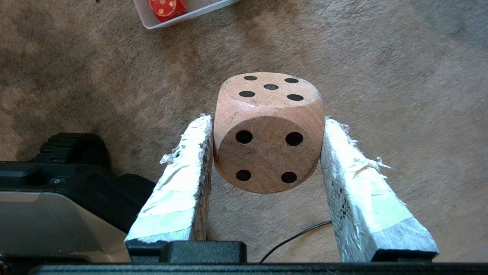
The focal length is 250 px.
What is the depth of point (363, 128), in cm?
51.0
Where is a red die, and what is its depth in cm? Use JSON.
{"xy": [165, 12], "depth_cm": 40.3}
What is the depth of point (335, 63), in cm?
47.3
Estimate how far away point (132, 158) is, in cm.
53.8
